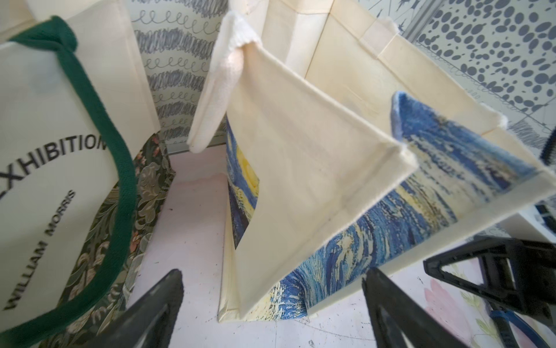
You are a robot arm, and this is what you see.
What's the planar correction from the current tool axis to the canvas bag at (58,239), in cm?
Left: 17.0 centimeters and down: 2.8 centimeters.

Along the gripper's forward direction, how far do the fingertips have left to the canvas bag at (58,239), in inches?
2.0 inches.

